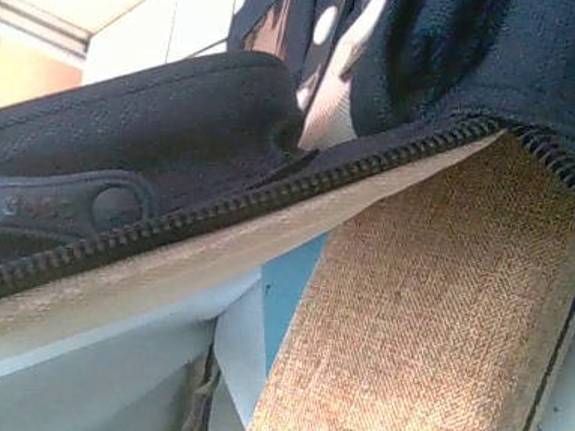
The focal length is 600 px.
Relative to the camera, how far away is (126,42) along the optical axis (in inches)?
25.65

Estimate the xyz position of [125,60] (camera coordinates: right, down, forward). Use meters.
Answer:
(-0.176, -0.167, 0.640)

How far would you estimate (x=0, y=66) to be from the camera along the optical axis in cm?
73.7

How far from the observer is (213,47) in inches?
20.05

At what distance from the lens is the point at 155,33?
602mm

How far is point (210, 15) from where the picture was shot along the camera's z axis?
1.732 feet

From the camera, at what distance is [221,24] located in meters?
0.51

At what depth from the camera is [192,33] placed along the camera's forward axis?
54.3 centimetres

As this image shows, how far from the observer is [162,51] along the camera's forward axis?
0.58 m

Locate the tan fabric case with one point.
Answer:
[419,379]
